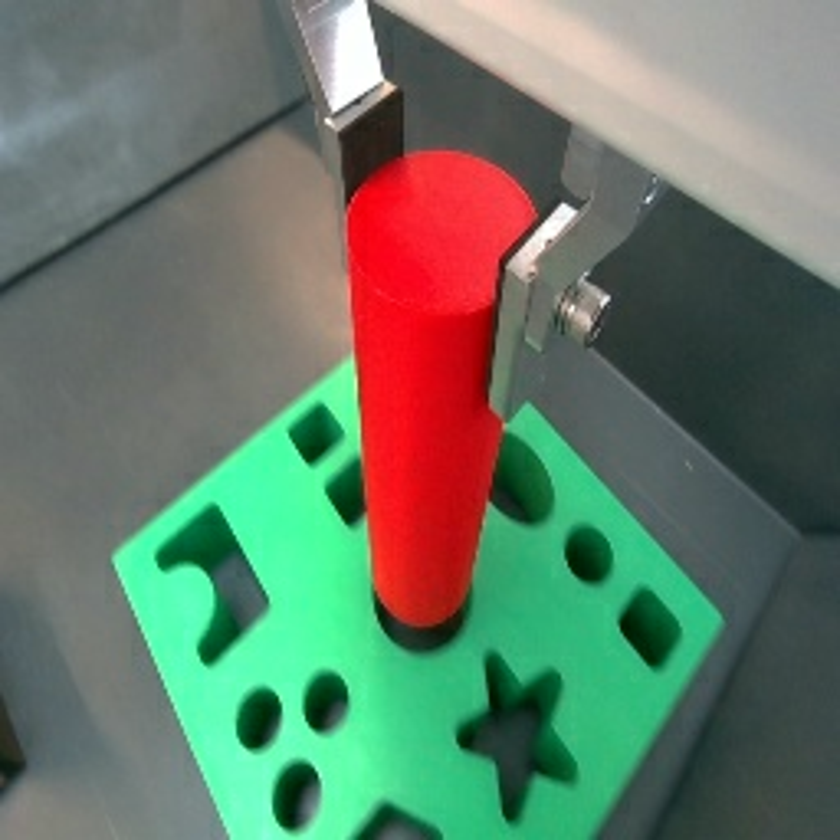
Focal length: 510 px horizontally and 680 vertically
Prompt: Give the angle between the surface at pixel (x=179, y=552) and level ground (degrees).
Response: 89

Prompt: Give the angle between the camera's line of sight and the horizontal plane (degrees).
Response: 55

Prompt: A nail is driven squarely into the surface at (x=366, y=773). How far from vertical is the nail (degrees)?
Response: 0

